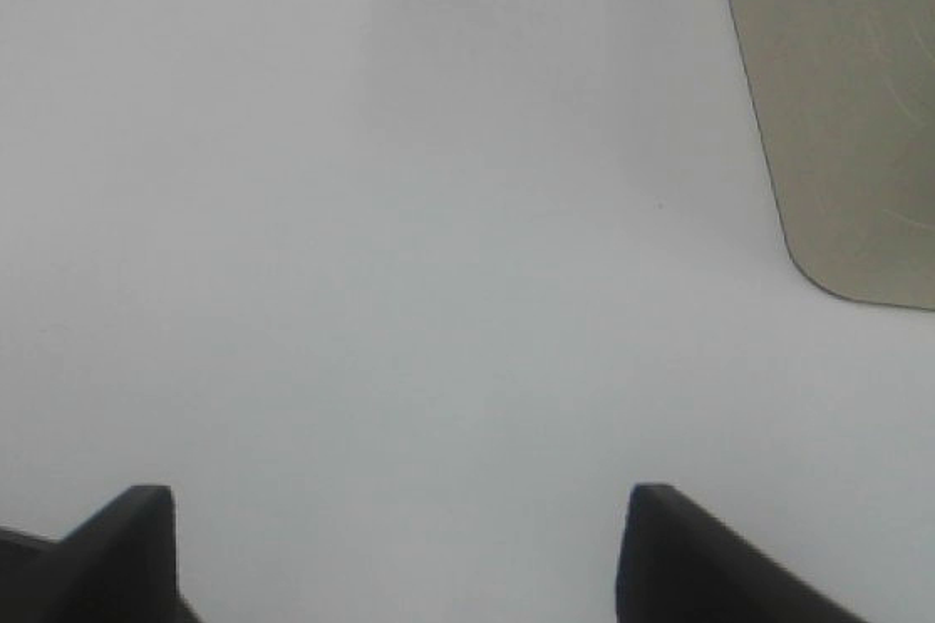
> Say whether the beige box @ [852, 106] is left of the gripper.
[A] No
[B] Yes
A
> If the hand keeps moving straight where it points, how far until the fingertips are level with the beige box @ [852, 106]?
[A] 7cm
[B] 29cm
[C] 14cm
B
